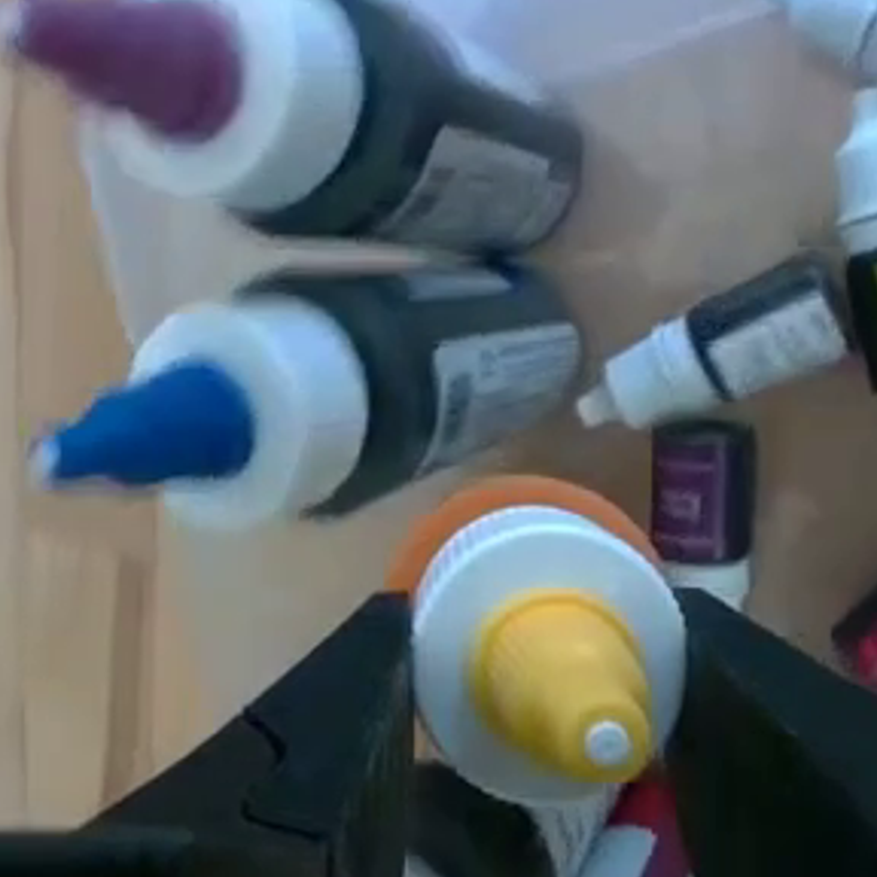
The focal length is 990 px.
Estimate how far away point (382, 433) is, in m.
0.144
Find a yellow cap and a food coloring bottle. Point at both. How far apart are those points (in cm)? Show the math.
Yellow cap: pixel (561, 686), depth ~ 8.2 cm
Food coloring bottle: pixel (296, 108), depth ~ 11.1 cm
Offset across the image ~ 6.4 cm
Depth offset = 11.1 - 8.2 = 2.9 cm
Straight-line distance = sqrt(offset across the image**2 + depth offset**2) = sqrt(6.4**2 + 2.9**2) = 7.0 cm
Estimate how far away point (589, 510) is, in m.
0.103
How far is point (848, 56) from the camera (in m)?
0.165
